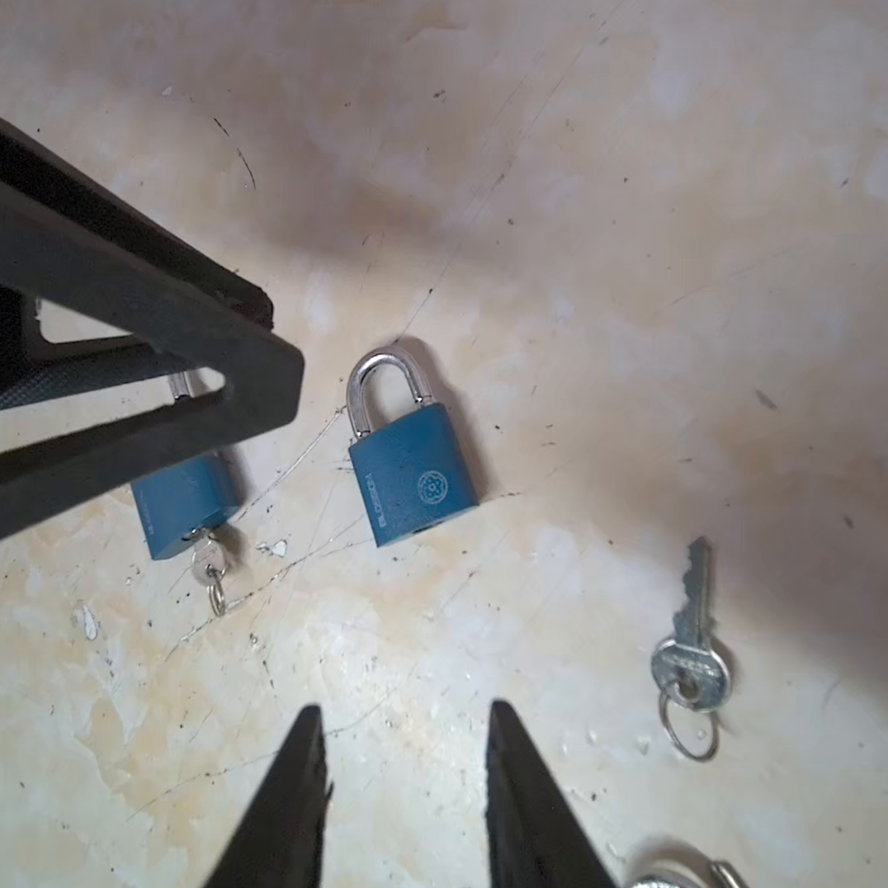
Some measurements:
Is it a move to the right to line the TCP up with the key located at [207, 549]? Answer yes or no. no
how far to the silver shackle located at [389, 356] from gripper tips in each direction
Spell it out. left zero centimetres / up two centimetres / forward thirteen centimetres
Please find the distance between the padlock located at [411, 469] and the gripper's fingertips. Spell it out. nine centimetres
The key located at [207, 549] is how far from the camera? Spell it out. twenty-two centimetres
